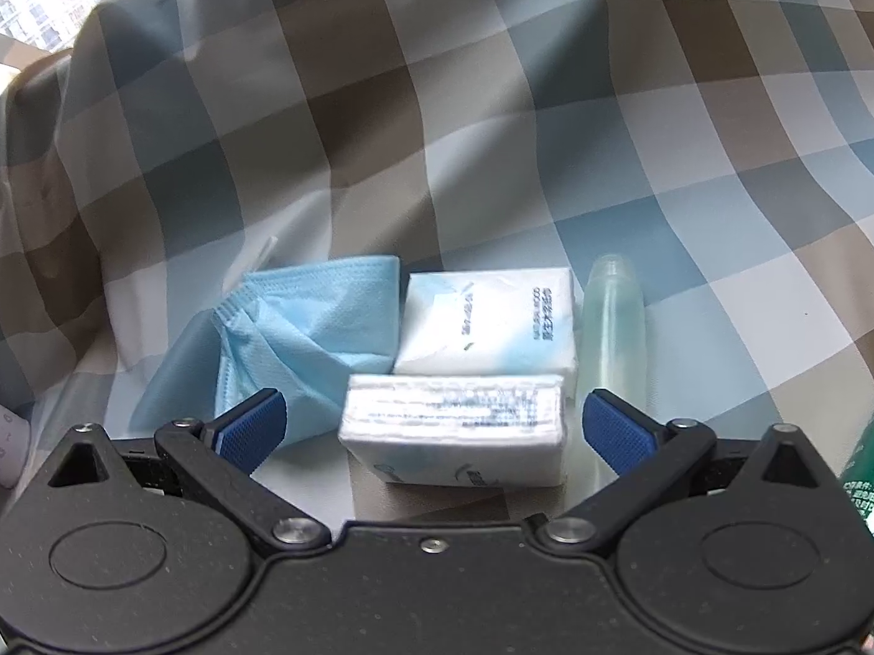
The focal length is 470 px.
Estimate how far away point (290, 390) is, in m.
0.173
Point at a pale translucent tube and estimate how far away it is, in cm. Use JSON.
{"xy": [613, 333], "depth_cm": 17.6}
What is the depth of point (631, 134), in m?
0.239
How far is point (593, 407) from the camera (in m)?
0.125
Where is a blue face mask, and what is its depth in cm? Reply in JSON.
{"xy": [295, 330], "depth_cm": 17.9}
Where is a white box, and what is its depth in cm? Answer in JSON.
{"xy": [443, 431], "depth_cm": 13.8}
